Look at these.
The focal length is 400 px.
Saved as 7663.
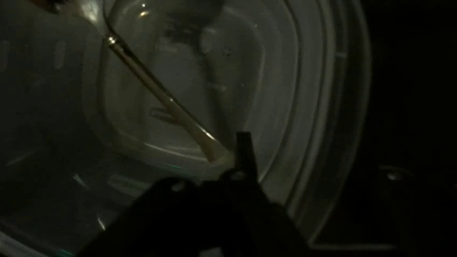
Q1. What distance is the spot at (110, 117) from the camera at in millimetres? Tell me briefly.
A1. About 212 millimetres.

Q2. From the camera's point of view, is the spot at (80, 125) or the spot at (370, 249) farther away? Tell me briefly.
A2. The spot at (80, 125).

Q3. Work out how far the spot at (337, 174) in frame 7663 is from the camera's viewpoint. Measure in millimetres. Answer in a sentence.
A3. It's about 156 millimetres away.

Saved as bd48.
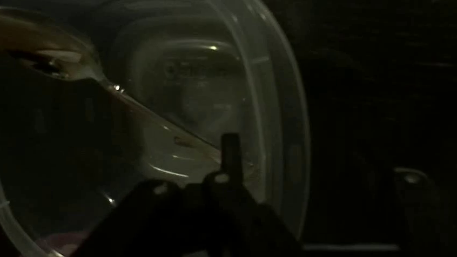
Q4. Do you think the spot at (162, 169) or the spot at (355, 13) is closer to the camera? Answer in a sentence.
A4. The spot at (355, 13) is closer.

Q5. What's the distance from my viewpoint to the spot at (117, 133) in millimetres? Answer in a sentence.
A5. It's 251 millimetres away.

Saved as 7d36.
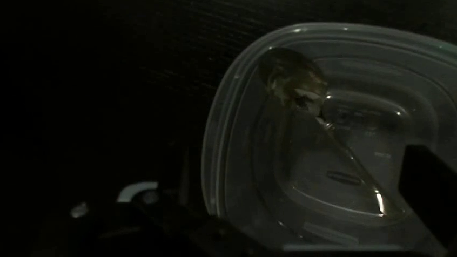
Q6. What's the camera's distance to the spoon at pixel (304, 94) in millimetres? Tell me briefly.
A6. 233 millimetres or so.

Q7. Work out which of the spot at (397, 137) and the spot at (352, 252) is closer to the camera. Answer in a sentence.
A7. It's the spot at (352, 252).

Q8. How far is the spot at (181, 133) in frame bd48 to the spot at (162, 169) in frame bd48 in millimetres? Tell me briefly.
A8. Around 32 millimetres.

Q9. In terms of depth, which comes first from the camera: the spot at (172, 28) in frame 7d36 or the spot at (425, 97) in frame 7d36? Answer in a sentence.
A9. The closer one is the spot at (425, 97) in frame 7d36.

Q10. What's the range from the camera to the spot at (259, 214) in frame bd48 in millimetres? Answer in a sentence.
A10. The depth is 100 millimetres.

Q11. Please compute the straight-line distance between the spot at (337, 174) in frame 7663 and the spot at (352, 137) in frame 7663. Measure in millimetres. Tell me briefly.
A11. About 16 millimetres apart.

